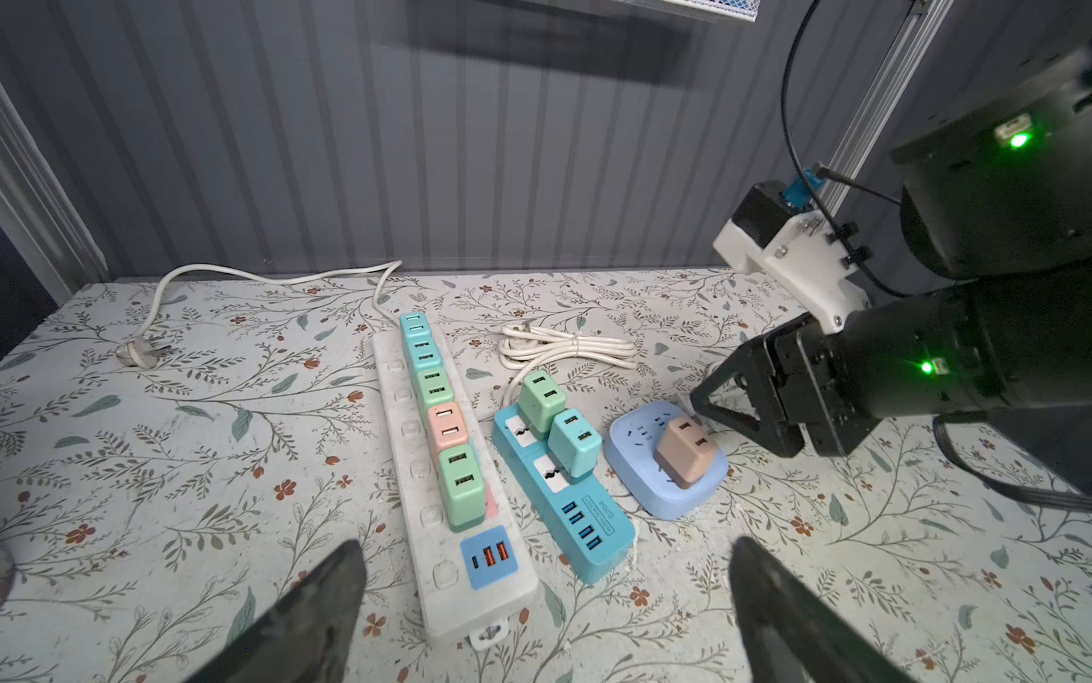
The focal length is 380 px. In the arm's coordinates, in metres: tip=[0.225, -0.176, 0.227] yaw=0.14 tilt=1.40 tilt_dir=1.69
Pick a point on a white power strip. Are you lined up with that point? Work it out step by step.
White power strip: at (414, 473)
Going straight down, the gripper lands: below the picture
Offset right in the picture ≈ -0.084 m
Offset up in the picture ≈ 0.149 m
Picture right, in the arm's axes = (cos(yaw), sin(yaw)) = (cos(0.14), sin(0.14)) = (0.990, 0.140)
Picture up, in the arm's axes = (-sin(yaw), cos(yaw)) = (-0.140, 0.990)
Move = offset right × picture right + offset up × picture up = -0.084 × (0.990, 0.140) + 0.149 × (-0.140, 0.990) = (-0.104, 0.136) m
New position = tip + move = (0.225, -0.176) + (-0.104, 0.136) = (0.121, -0.040) m
Length of the move = √((-0.104)² + 0.136²) = 0.171 m
Lined up (within 0.02 m)? 0.171 ≥ 0.02, so no
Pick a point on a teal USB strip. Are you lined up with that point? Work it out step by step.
Teal USB strip: at (590, 533)
Going straight down, the gripper lands: below the picture
Offset right in the picture ≈ 0.060 m
Offset up in the picture ≈ 0.113 m
Picture right, in the arm's axes = (cos(yaw), sin(yaw)) = (cos(0.14), sin(0.14)) = (0.990, 0.140)
Picture up, in the arm's axes = (-sin(yaw), cos(yaw)) = (-0.140, 0.990)
Move = offset right × picture right + offset up × picture up = 0.060 × (0.990, 0.140) + 0.113 × (-0.140, 0.990) = (0.044, 0.120) m
New position = tip + move = (0.225, -0.176) + (0.044, 0.120) = (0.269, -0.056) m
Length of the move = √(0.044² + 0.120²) = 0.128 m
Lined up (within 0.02 m)? 0.128 ≥ 0.02, so no
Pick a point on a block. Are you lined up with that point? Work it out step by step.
Block: at (687, 451)
Going straight down, the gripper lands: below the picture
Offset right in the picture ≈ 0.139 m
Offset up in the picture ≈ 0.159 m
Picture right, in the arm's axes = (cos(yaw), sin(yaw)) = (cos(0.14), sin(0.14)) = (0.990, 0.140)
Picture up, in the arm's axes = (-sin(yaw), cos(yaw)) = (-0.140, 0.990)
Move = offset right × picture right + offset up × picture up = 0.139 × (0.990, 0.140) + 0.159 × (-0.140, 0.990) = (0.115, 0.177) m
New position = tip + move = (0.225, -0.176) + (0.115, 0.177) = (0.340, 0.001) m
Length of the move = √(0.115² + 0.177²) = 0.211 m
Lined up (within 0.02 m)? 0.211 ≥ 0.02, so no
